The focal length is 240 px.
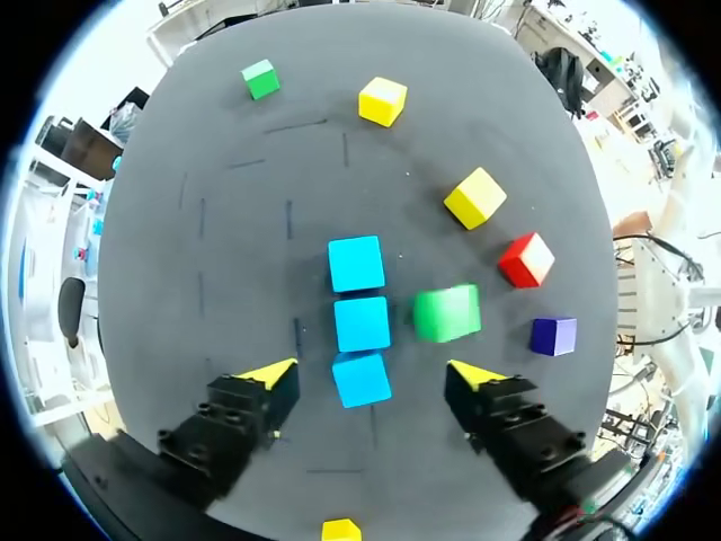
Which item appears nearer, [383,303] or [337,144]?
[383,303]

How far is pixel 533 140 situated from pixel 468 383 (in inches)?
10.65

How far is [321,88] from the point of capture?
0.182 m

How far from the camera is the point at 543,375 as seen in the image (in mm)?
166

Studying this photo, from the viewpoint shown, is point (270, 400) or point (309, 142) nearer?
point (270, 400)

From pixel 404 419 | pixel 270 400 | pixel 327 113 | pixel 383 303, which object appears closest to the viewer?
pixel 270 400

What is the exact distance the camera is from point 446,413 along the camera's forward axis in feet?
0.522

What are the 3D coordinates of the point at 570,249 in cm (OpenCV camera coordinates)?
(20.5, -2.7, 17.9)

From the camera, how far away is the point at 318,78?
7.21 inches

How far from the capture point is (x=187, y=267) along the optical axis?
0.522 ft

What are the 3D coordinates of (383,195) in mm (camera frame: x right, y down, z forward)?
(9, -60, 172)

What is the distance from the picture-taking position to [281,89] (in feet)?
0.590

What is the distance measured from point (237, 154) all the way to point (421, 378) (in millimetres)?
245

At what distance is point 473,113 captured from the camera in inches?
7.40

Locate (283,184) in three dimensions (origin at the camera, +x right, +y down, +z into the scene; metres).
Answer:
(-0.070, -0.072, 0.170)

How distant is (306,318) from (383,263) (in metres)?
0.067

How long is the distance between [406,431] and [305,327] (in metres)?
0.113

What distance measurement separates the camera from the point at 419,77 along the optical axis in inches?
7.47

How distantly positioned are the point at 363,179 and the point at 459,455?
0.820 ft

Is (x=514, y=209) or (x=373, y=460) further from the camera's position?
(x=514, y=209)

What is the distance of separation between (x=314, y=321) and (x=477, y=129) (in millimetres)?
230

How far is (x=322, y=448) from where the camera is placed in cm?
15.2

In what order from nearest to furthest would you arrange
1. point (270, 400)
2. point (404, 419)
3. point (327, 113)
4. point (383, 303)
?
point (270, 400) < point (383, 303) < point (404, 419) < point (327, 113)
